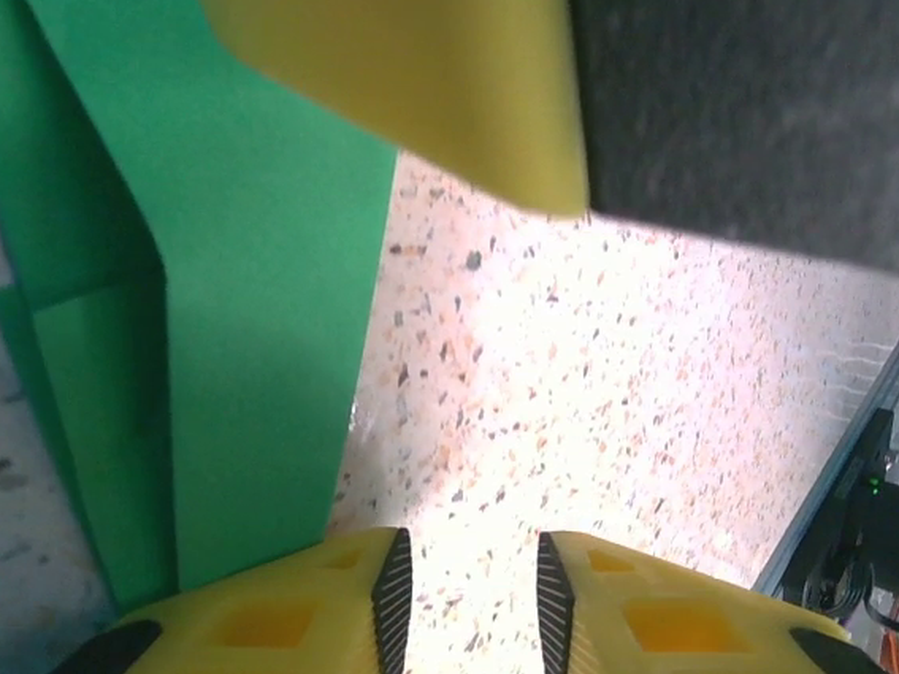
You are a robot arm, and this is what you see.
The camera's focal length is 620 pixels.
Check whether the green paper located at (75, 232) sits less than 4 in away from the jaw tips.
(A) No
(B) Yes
(B)

